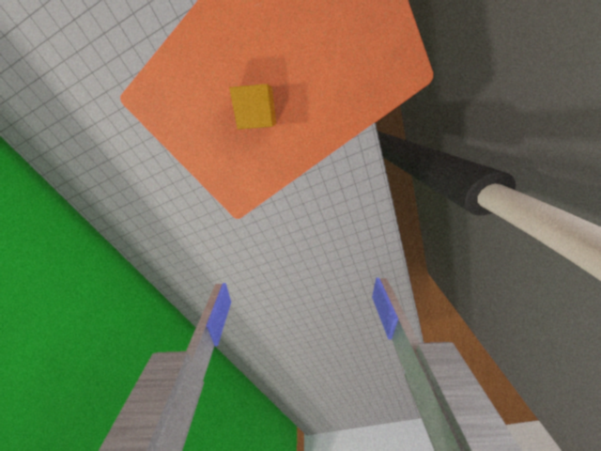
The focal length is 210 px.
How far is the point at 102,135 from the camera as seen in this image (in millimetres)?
381

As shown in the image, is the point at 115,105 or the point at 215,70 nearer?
the point at 215,70

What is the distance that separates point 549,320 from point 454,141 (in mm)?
595

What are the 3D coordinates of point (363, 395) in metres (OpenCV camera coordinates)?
(0.251, 0.671, 0.840)

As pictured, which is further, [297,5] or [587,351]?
[587,351]

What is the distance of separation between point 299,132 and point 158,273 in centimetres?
48.8

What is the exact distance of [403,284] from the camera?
55.0cm

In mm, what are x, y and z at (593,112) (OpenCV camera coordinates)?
(485, -187, 351)

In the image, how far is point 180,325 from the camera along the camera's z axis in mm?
664

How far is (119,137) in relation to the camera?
0.38 meters

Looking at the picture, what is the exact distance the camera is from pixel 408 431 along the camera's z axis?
921 mm

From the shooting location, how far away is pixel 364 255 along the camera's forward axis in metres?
0.51

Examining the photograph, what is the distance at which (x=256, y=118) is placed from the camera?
0.32 meters

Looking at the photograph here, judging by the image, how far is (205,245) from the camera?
49.6 centimetres

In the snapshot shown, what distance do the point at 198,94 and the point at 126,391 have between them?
0.64m

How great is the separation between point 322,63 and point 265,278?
1.507 feet

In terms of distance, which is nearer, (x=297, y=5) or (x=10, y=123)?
(x=297, y=5)

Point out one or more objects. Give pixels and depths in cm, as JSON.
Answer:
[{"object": "cube", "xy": [254, 106], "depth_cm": 30.8}]
